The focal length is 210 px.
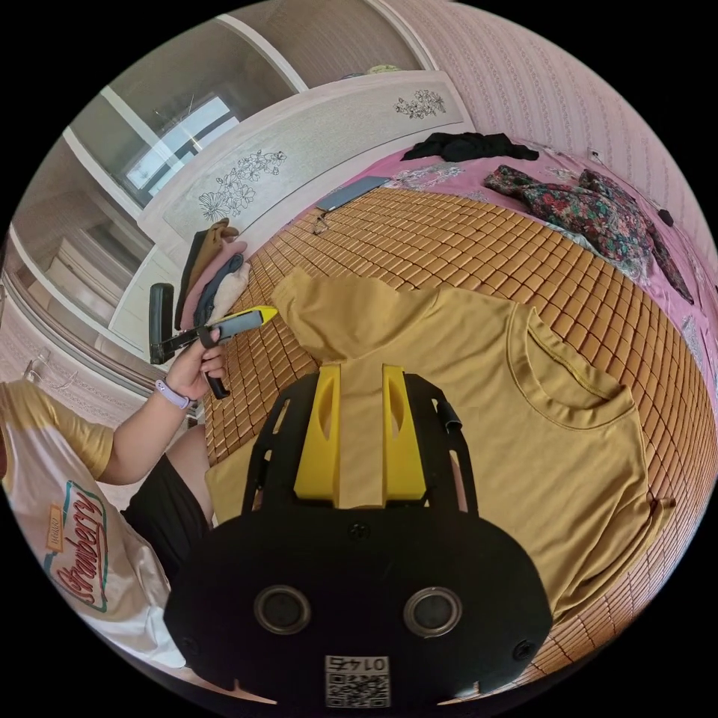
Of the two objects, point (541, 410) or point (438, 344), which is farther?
point (438, 344)

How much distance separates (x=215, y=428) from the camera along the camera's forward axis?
0.332m

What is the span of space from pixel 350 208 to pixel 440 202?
280 millimetres

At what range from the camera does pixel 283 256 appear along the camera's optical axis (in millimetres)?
535

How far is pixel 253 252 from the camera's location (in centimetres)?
68.9

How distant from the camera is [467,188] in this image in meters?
0.366

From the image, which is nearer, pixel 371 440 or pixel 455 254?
pixel 371 440

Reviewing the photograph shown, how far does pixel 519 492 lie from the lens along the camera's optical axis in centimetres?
13.5

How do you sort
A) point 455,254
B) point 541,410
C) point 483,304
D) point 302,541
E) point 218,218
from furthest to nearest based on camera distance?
point 218,218, point 455,254, point 483,304, point 541,410, point 302,541

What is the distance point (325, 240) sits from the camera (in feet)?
1.540

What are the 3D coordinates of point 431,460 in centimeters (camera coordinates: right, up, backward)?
(2.5, -3.2, -6.6)

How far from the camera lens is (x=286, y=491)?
0.188 ft

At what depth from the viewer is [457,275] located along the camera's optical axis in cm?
26.2

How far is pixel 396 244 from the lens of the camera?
0.345 metres

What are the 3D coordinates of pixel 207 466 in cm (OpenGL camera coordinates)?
(-30.2, -19.7, -32.4)

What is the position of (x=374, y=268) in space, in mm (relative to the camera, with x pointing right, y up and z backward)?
(24, 165, -336)

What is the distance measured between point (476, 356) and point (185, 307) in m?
0.692

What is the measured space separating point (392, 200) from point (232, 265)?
46.9 centimetres

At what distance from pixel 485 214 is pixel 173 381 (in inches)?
23.89

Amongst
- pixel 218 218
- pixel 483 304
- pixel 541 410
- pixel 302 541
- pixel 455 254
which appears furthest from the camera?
pixel 218 218

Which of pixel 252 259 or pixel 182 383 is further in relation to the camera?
pixel 252 259

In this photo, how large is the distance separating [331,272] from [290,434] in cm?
37.4

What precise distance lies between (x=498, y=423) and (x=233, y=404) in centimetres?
39.4
